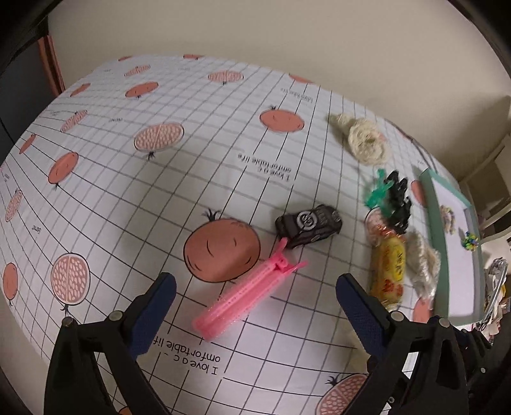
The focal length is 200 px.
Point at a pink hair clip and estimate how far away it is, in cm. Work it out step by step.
Pixel: (245, 295)
Opposite edges: (238, 282), (257, 304)
Size in the image = √((257 - 238)² + (304 - 282)²) = 29 px
Physical size ≈ 2.2 cm
Distance = focal length × physical size / size in the image = 200 × 2.2 / 29 = 15.2 cm
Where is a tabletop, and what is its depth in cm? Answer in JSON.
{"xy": [127, 192], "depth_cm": 18.8}
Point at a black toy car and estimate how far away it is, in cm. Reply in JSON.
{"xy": [308, 224], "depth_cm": 17.0}
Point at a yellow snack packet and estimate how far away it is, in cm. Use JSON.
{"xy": [388, 268], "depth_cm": 16.6}
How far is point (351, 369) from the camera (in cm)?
14.0
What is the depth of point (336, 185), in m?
0.23
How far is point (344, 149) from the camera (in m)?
0.27
